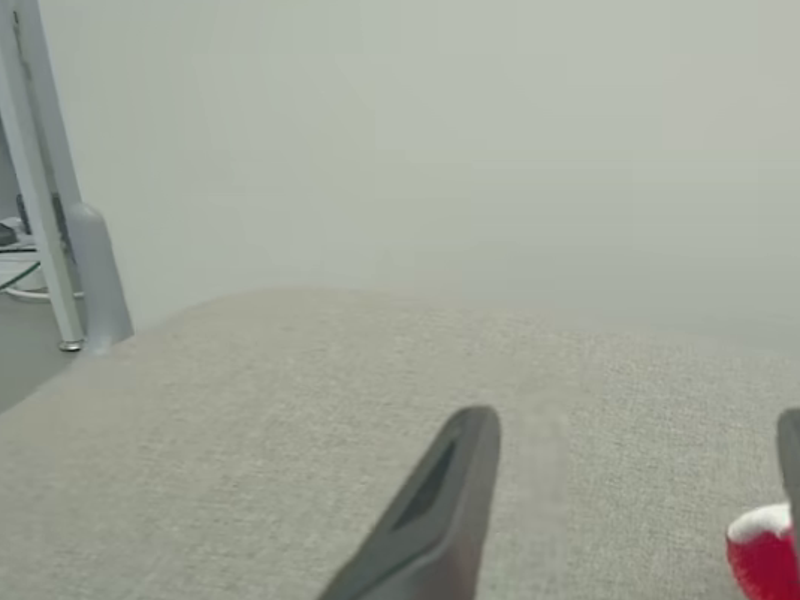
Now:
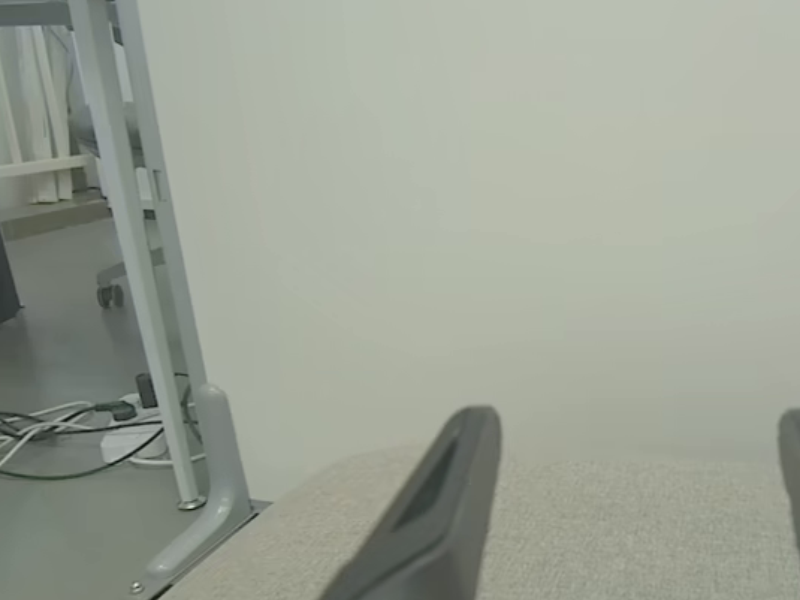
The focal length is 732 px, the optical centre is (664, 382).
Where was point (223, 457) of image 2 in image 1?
[104, 293]
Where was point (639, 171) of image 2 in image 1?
out of view
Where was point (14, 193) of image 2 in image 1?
out of view
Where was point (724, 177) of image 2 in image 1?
out of view
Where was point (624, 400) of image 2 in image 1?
[572, 262]
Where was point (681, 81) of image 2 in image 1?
out of view
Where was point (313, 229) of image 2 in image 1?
[204, 18]
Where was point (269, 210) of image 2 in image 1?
out of view
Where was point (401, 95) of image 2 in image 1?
out of view
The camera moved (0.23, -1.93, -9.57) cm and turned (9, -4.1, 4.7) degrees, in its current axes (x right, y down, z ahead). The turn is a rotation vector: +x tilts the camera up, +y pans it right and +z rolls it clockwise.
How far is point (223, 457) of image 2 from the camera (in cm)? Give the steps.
Match in image 1: (104, 293)
Lens distortion: too large to triangulate
Depth ≈ 96.7 cm
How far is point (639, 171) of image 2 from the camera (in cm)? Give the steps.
Match in image 1: out of view, so can't triangulate
Depth ≈ 73.9 cm
